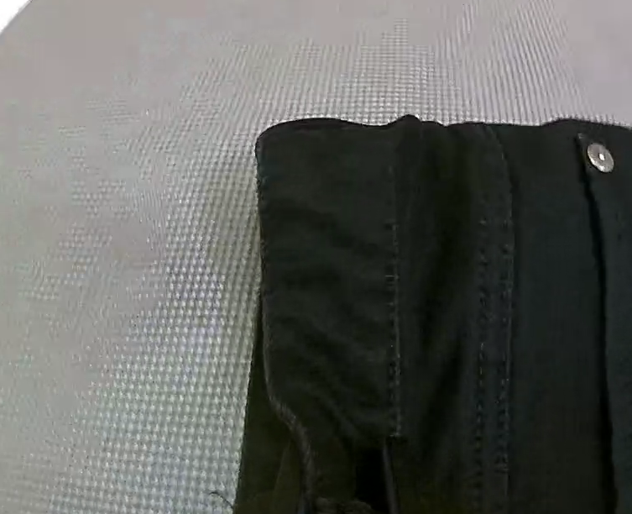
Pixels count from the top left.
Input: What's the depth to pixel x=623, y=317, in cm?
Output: Roughly 11.8 centimetres.
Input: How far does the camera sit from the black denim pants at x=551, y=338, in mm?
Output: Around 117 millimetres.
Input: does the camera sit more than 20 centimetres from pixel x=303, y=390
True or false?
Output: false
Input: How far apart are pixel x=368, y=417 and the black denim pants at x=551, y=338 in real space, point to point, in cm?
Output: I get 5.1 centimetres.
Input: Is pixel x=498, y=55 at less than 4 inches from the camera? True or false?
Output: false
